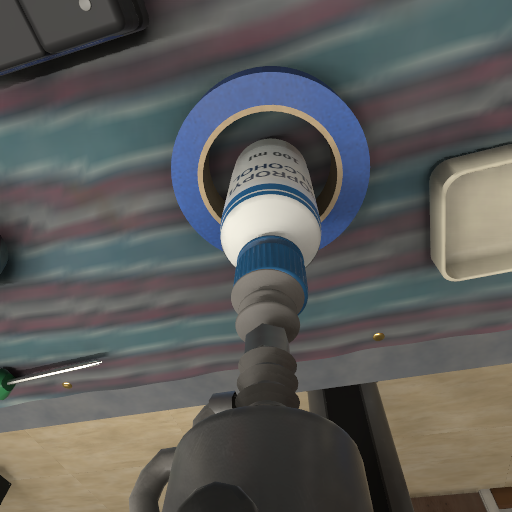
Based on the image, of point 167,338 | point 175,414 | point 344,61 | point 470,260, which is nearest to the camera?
point 344,61

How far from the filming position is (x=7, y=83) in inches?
8.09

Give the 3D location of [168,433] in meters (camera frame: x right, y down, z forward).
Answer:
(-0.445, 0.902, 1.840)

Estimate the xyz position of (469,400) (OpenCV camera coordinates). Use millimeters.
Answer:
(957, 648, 1623)

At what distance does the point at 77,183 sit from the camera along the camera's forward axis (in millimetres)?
234

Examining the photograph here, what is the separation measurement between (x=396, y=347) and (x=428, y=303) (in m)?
0.054

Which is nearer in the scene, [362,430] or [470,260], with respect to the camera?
[470,260]

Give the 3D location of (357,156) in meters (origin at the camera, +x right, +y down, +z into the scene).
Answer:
(0.055, -0.054, 0.197)

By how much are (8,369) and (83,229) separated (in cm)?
19.3

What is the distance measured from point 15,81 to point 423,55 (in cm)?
22.5

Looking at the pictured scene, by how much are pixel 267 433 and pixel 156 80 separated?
198 mm

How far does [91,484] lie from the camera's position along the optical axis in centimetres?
216.9

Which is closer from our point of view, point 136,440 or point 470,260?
point 470,260

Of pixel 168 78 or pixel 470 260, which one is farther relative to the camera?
pixel 470 260

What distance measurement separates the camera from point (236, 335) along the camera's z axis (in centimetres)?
31.1

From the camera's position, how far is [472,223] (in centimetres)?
24.2

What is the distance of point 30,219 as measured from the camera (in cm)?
25.3

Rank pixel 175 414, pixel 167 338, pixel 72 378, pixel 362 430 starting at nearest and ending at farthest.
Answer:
pixel 167 338 → pixel 72 378 → pixel 362 430 → pixel 175 414

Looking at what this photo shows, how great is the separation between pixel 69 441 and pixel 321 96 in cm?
226.7

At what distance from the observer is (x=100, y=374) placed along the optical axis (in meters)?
0.346

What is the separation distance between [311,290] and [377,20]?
17.7 centimetres

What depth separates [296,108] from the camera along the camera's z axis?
184mm

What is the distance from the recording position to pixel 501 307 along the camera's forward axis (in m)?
0.286
